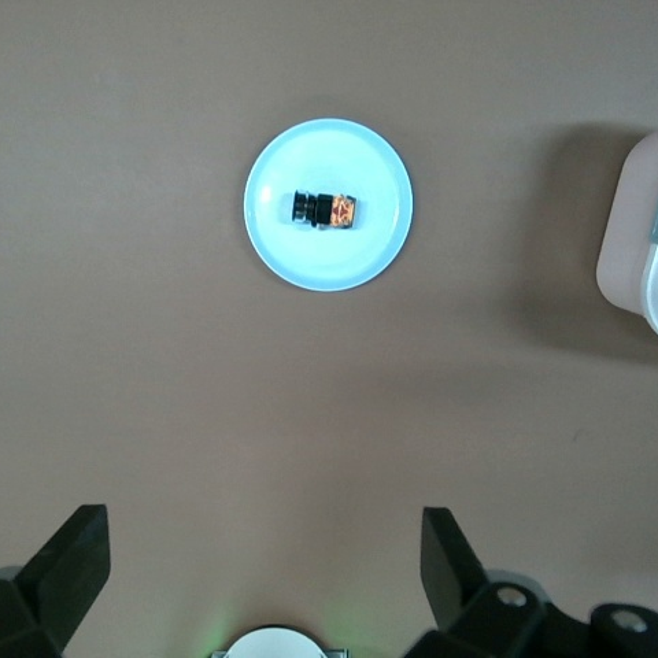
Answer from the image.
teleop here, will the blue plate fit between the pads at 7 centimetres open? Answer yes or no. no
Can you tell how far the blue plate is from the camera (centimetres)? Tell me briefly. 58.2 centimetres, roughly.
